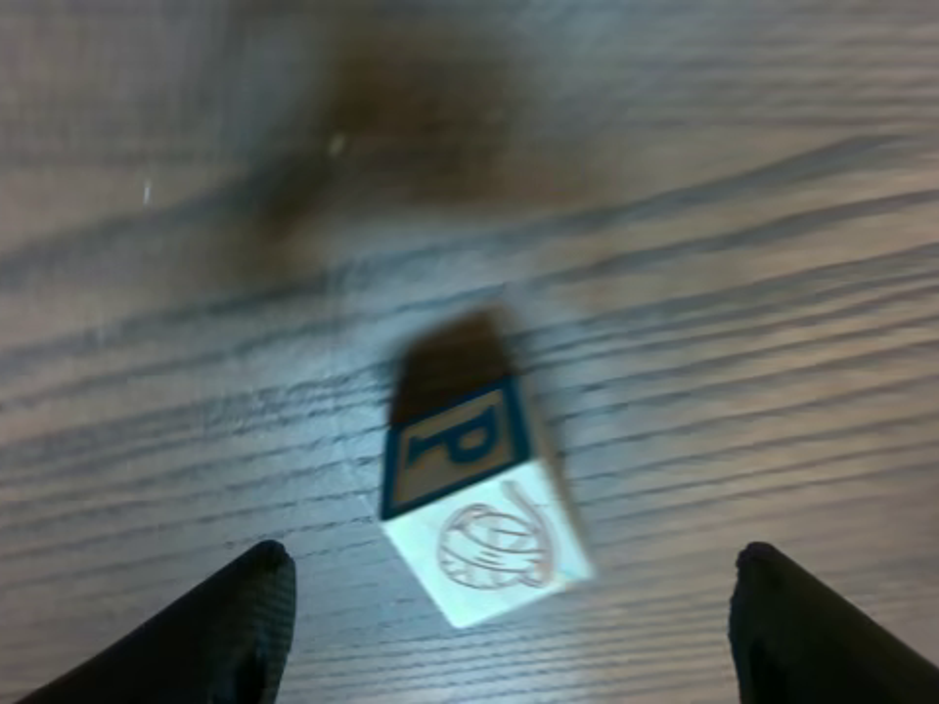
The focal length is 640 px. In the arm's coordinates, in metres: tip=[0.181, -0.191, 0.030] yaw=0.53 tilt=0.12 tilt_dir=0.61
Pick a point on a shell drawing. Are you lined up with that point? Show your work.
Shell drawing: pixel (495, 550)
Spot straight below the gripper: (490, 522)
Error right in the image ~ 0.001 m
Error up in the image ~ -0.006 m
Image right, in the arm's axes = (cos(yaw), sin(yaw)) = (cos(0.53), sin(0.53)) = (0.863, 0.506)
Image up, in the arm's axes = (-sin(yaw), cos(yaw)) = (-0.506, 0.863)
Move = error right * image right + error up * image up = 0.001 * (0.863, 0.506) + (-0.006) * (-0.506, 0.863) = (0.004, -0.005) m
Goal = tip + move = (0.181, -0.191) + (0.004, -0.005) = (0.185, -0.196) m
Length of the move = sqrt(0.004**2 + (-0.005)**2) = 0.006 m
Lined up (within 0.02 m)? 0.006 < 0.02, so yes
